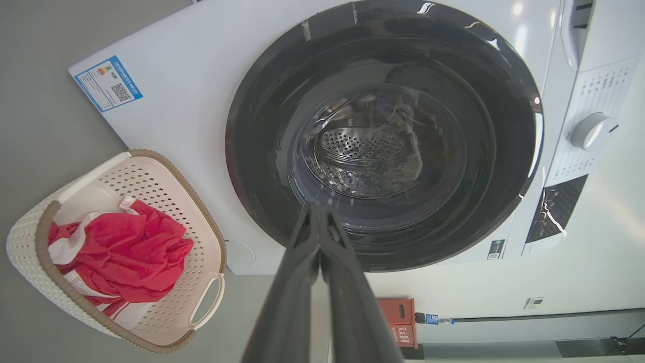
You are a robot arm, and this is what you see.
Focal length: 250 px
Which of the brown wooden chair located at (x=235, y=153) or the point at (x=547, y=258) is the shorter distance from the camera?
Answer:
Not visible.
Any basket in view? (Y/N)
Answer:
Y.
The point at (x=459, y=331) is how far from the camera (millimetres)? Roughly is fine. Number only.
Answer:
1568
